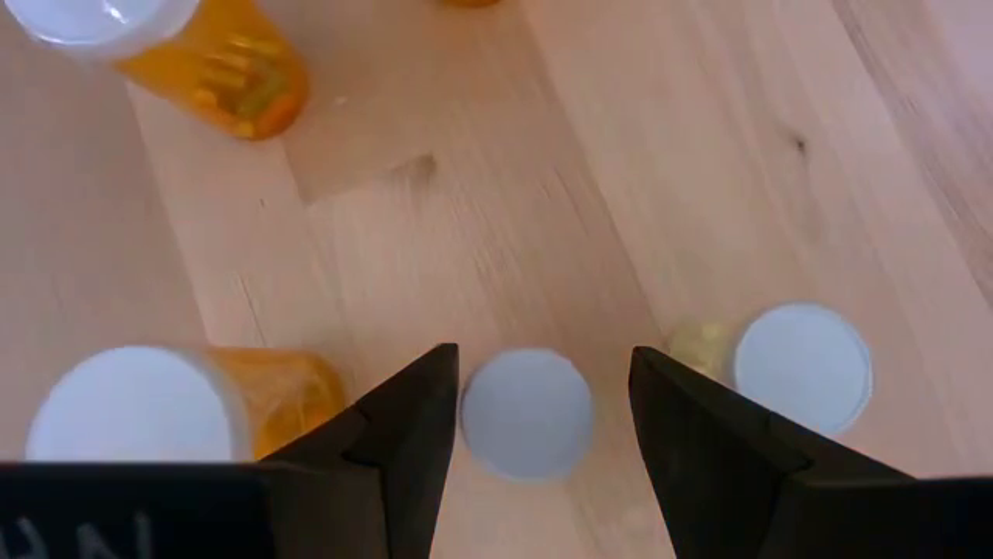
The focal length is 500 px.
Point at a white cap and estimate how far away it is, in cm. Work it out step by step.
Location: (143, 406)
Endpoints: (42, 403), (241, 403)
Size in pixels = 241 - 42 = 199 px
Physical size: about 4.2 cm
Depth = focal length * physical size / size in pixels = 500 * 4.2 / 199 = 10.6 cm
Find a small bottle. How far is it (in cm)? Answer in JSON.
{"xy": [197, 48], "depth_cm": 13.4}
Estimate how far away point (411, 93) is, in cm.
17.5
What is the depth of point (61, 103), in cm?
18.9
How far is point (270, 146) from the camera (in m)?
0.18
